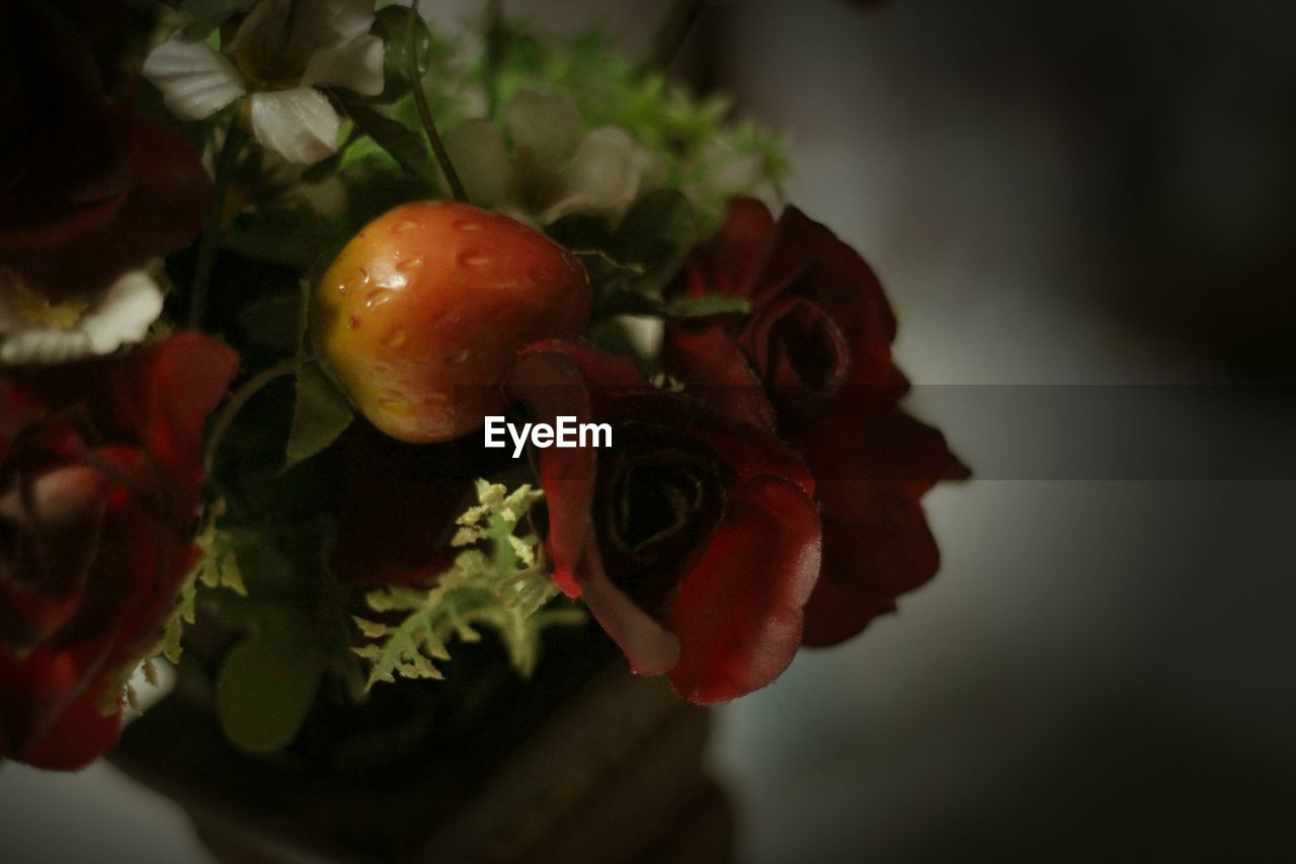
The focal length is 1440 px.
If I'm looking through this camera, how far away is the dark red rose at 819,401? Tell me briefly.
Approximately 21.1 centimeters.
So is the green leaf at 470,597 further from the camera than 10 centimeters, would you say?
Yes
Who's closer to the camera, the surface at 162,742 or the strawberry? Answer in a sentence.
I'd say the strawberry.
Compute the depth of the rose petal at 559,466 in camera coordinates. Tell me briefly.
Roughly 18.0 centimeters.
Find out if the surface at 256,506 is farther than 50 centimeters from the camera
No
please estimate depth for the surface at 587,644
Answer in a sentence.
It's roughly 27.9 centimeters from the lens.
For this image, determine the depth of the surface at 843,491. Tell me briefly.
Depth: 21.6 centimeters.
